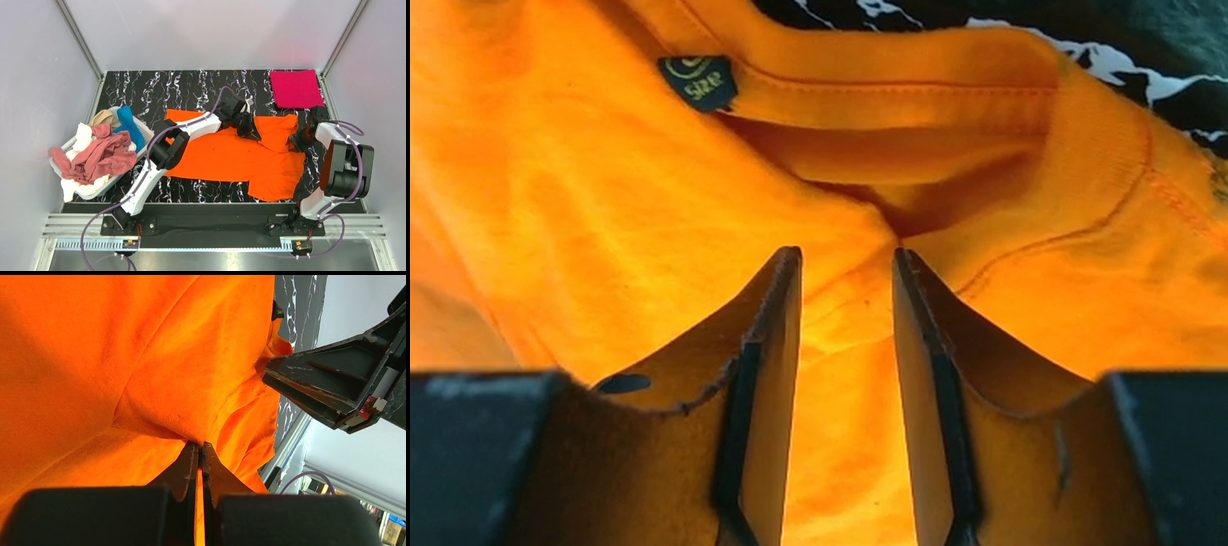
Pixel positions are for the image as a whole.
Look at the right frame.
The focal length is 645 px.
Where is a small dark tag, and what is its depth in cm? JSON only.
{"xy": [697, 80], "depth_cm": 13.4}
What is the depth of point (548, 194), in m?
0.175
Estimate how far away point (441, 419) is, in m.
0.033
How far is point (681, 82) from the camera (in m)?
0.135
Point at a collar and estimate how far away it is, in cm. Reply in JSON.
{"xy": [896, 93], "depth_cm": 12.9}
